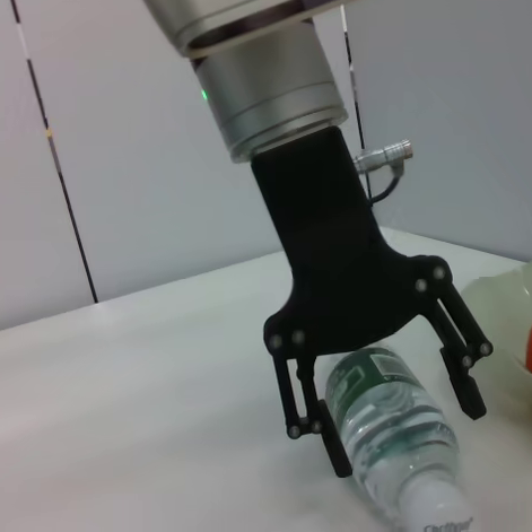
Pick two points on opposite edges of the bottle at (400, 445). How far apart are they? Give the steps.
Physical span ≈ 5.5 cm
Opposite edges: (352, 464), (451, 427)
Span in the image = √((451 - 352)² + (464 - 427)²) = 106 px
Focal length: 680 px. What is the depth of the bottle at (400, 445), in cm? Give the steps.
Depth = focal length × physical span / span in the image = 680 × 5.5 / 106 = 35.3 cm
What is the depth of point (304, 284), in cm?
31.3
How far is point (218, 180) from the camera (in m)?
0.912
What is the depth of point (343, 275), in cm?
31.3
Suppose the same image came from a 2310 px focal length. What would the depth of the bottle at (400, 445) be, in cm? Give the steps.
Depth = focal length × physical span / span in the image = 2310 × 5.5 / 106 = 119.9 cm
